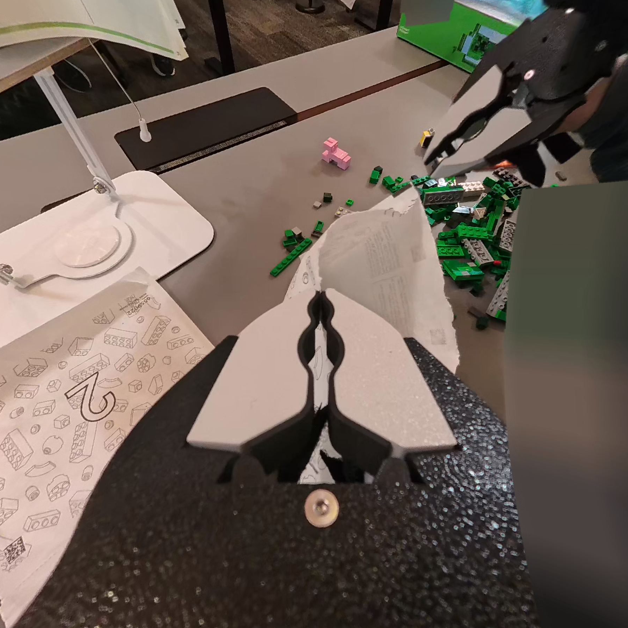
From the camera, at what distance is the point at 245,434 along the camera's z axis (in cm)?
6.6

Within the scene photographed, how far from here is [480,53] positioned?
1.609 ft

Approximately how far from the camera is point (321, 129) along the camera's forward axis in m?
0.431

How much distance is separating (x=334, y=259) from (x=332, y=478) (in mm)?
177

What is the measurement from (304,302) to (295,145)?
38.5 cm

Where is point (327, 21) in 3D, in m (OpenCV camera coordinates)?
(0.117, -2.369, 2.252)

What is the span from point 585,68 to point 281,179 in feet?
0.986

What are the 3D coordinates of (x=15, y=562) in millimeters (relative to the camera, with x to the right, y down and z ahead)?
(-199, 166, 195)

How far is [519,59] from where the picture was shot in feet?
0.765

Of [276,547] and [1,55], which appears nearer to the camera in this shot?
[276,547]

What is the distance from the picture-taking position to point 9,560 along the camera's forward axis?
19.5 centimetres

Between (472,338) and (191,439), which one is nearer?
(191,439)

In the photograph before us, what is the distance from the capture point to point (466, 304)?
0.987 ft

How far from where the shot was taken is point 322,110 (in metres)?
0.456

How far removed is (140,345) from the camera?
264 mm

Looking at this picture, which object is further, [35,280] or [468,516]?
[35,280]

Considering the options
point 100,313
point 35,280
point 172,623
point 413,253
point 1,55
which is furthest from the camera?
point 35,280

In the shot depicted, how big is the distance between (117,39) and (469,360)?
37.5 centimetres

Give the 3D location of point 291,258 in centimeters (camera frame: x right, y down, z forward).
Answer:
(-2.4, -6.2, 31.4)

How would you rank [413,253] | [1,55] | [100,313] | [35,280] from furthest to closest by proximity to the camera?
[35,280] > [100,313] > [1,55] > [413,253]

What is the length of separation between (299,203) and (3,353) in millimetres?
317

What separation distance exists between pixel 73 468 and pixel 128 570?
0.817ft

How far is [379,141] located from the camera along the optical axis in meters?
0.422
